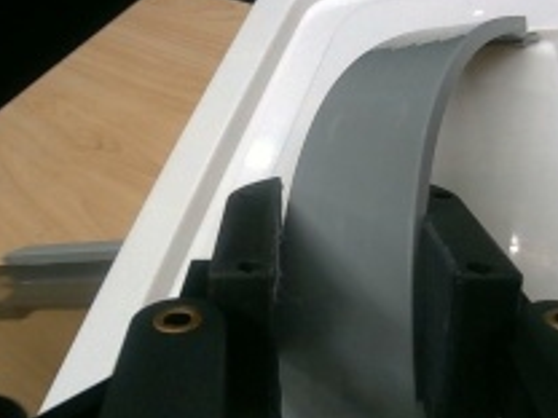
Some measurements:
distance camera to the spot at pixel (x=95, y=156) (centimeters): 46
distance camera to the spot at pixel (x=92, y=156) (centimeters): 46
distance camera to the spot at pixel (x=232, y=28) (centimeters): 53
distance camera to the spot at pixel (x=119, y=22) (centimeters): 59
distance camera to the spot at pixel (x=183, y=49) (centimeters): 53
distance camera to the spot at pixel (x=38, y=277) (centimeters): 23
